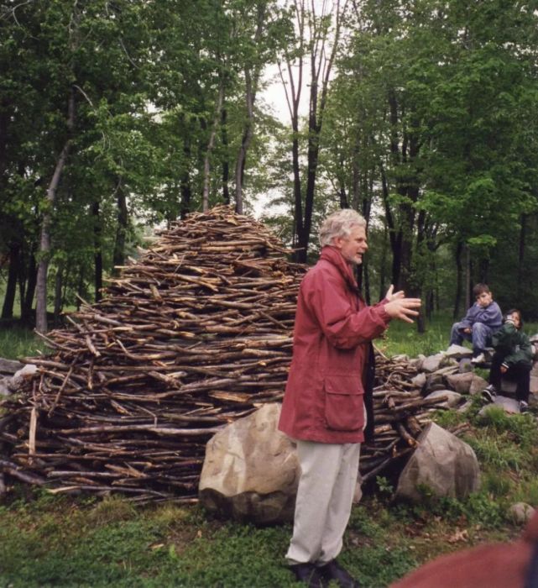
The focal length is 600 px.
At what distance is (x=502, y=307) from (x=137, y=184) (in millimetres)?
19068

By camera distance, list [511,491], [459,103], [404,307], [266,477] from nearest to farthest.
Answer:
[404,307] → [266,477] → [511,491] → [459,103]

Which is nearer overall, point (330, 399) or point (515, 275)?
point (330, 399)

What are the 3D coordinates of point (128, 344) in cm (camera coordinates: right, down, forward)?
(-127, 46, 541)

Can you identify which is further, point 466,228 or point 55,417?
point 466,228

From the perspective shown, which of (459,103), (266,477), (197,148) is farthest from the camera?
(197,148)

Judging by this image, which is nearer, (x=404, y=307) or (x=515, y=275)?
(x=404, y=307)

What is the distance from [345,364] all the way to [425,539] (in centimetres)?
181

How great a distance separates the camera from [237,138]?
23.8 metres

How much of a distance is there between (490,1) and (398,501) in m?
13.7

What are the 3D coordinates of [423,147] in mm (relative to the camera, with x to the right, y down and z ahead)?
(4439, -4210, 17219)

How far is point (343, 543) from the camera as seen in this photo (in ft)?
13.9

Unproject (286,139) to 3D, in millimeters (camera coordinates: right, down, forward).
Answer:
(793, -6933, 26969)

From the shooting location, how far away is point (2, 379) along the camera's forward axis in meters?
9.23

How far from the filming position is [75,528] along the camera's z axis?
14.1 ft

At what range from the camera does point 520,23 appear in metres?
14.3

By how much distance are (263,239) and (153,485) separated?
9.11 feet

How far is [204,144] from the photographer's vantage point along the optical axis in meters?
21.8

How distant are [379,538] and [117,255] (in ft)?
51.3

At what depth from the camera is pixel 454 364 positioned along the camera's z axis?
903 centimetres

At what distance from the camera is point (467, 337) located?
9.88m

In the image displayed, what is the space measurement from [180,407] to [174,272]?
148 cm

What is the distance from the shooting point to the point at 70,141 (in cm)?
1513
